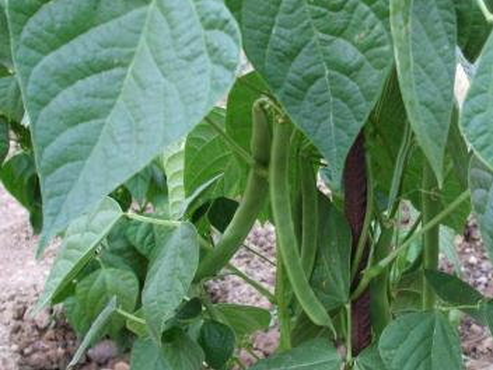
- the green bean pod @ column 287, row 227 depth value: 35 inches
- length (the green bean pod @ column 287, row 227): 5 inches
